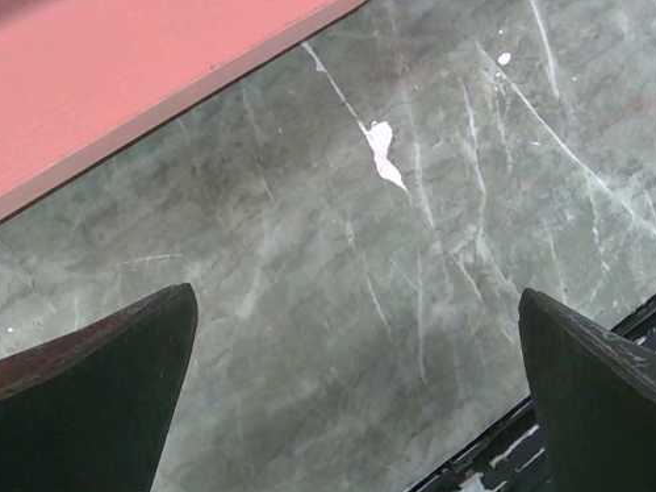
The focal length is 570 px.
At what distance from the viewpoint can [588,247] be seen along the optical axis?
0.253 meters

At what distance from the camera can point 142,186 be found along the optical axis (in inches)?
9.20

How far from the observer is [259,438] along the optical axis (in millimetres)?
215

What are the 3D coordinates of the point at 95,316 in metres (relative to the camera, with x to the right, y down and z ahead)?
(-0.086, 0.026, 0.219)

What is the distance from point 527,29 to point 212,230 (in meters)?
0.187

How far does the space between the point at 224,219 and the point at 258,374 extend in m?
0.063

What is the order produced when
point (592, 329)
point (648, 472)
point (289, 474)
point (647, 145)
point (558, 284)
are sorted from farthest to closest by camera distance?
1. point (647, 145)
2. point (558, 284)
3. point (289, 474)
4. point (592, 329)
5. point (648, 472)

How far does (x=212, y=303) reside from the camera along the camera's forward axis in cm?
22.6

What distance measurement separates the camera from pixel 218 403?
217 mm

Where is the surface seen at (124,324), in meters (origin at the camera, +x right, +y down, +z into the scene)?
(-0.040, 0.015, 0.115)

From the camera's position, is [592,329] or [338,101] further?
[338,101]

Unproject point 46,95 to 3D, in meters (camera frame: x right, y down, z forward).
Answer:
(-0.100, -0.054, 0.209)

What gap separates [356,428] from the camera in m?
0.221

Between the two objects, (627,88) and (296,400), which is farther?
(627,88)

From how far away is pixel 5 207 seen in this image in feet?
0.677

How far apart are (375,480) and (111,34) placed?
19.6cm

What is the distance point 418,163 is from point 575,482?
16.9cm

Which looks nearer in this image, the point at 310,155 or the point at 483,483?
the point at 483,483

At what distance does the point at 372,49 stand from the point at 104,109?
12.3 cm

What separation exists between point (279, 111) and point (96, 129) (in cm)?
7.6

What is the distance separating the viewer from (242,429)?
216 mm

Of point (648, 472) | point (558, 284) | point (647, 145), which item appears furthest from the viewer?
point (647, 145)

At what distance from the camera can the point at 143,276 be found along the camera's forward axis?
0.225 m
